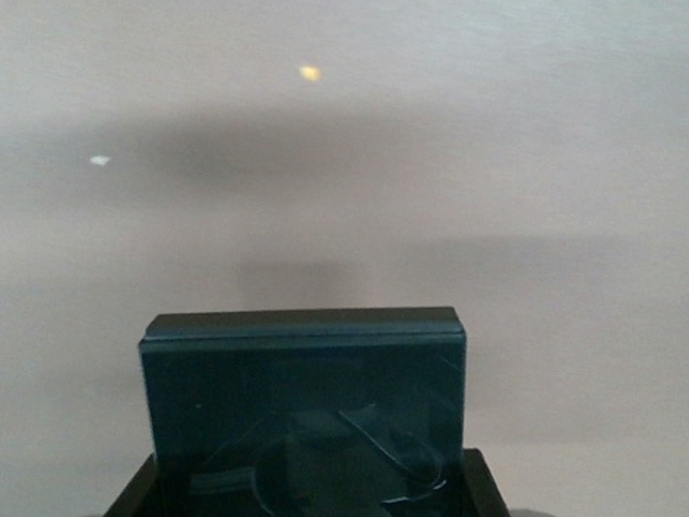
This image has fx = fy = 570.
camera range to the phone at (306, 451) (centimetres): 13
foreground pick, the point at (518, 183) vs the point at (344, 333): point at (344, 333)
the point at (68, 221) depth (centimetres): 21
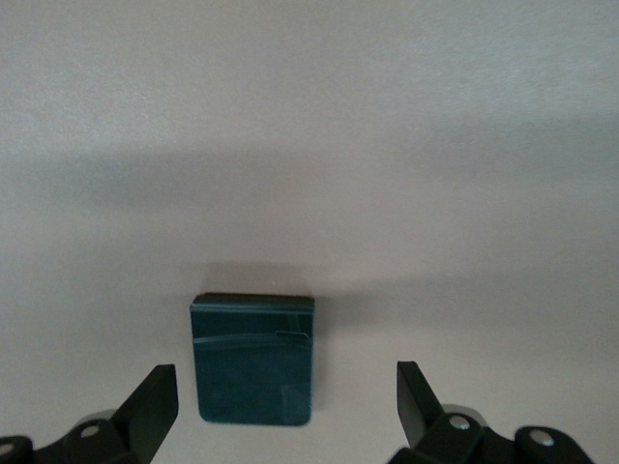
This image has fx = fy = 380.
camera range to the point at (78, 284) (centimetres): 22
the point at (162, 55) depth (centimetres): 19
